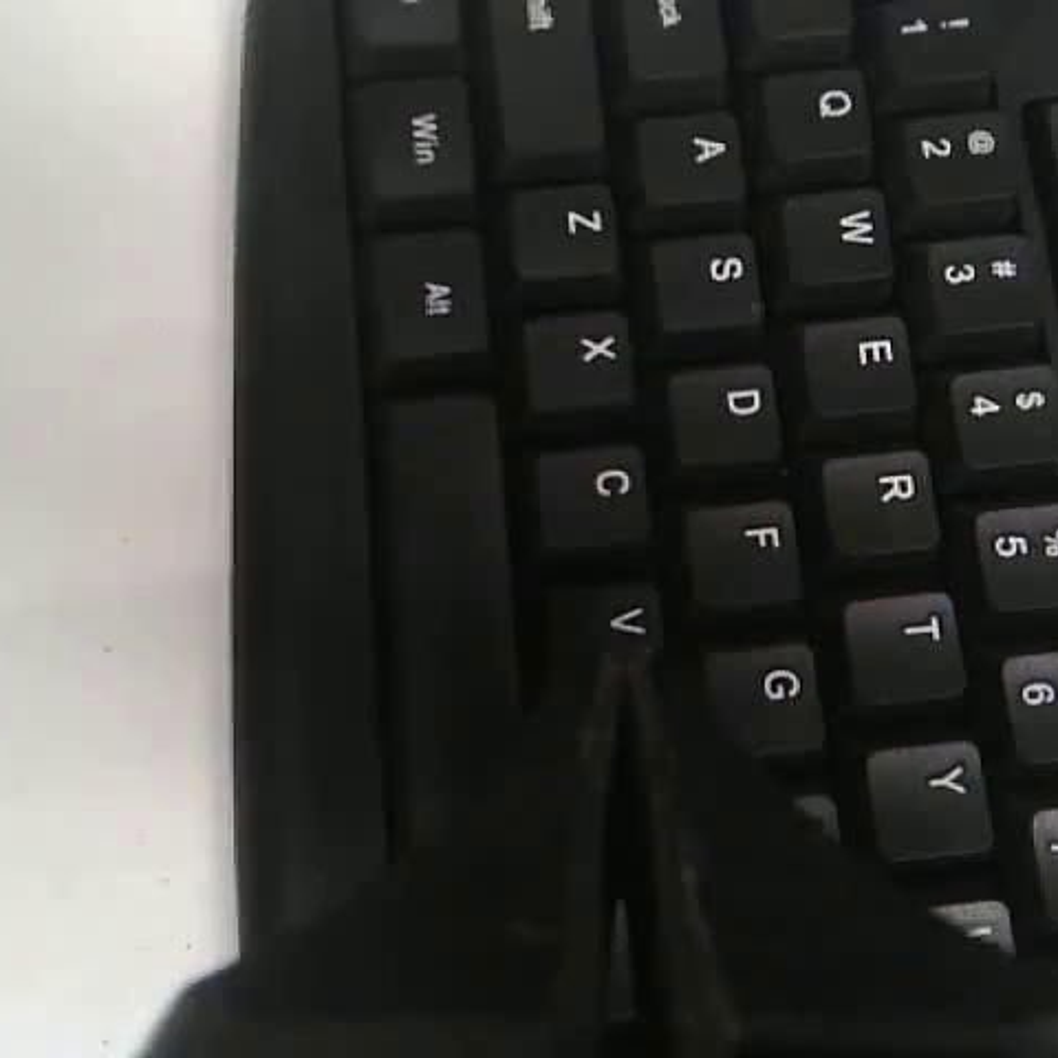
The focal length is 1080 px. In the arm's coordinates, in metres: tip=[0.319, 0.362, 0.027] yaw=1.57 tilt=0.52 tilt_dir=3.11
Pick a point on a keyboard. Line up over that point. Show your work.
Keyboard: at (790, 400)
Spot straight below the gripper: (616, 775)
Gap right in the picture ≈ 0.023 m
Gap up in the picture ≈ 0.050 m
Picture right, in the arm's axes = (cos(yaw), sin(yaw)) = (cos(1.57), sin(1.57)) = (0.001, 1.000)
Picture up, in the arm's axes = (-sin(yaw), cos(yaw)) = (-1.000, 0.001)
Move = gap right * picture right + gap up * picture up = 0.023 * (0.001, 1.000) + 0.050 * (-1.000, 0.001) = (-0.050, 0.023) m
Target = tip + move = (0.319, 0.362) + (-0.050, 0.023) = (0.269, 0.385) m
Length of the move = sqrt((-0.050)^2 + 0.023^2) = 0.055 m
Lined up before moving (within 0.02 m)? 0.055 >= 0.02, so no
